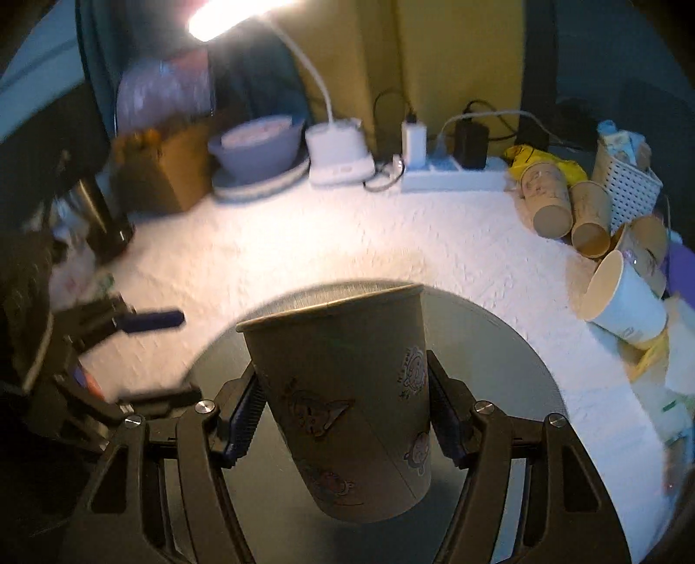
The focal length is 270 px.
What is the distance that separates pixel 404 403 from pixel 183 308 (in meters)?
0.259

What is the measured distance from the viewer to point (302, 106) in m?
0.373

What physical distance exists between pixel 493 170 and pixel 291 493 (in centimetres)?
42.6

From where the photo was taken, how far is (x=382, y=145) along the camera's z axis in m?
0.380

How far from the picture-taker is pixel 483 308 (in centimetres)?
20.4

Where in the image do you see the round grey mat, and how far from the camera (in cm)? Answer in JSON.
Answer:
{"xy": [513, 373], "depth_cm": 16.1}

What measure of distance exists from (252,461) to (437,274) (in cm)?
21.8

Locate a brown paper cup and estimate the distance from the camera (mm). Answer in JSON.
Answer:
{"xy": [348, 399], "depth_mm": 71}

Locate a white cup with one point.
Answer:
[625,300]

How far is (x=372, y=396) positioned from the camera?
73 mm

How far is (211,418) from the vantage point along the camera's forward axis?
0.233 ft

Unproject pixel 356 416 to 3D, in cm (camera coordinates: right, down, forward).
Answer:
(0.4, 3.8, 7.2)

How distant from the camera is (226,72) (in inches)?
14.23

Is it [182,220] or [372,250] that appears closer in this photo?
[372,250]

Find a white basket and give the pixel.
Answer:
(625, 186)

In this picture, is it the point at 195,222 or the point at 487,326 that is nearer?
the point at 487,326

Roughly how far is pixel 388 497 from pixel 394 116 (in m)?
0.432

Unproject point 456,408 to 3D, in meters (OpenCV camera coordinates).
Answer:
(0.037, 0.041, 0.077)

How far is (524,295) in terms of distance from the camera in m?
0.207

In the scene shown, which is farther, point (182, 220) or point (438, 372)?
point (182, 220)

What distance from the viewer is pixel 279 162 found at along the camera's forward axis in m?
0.372
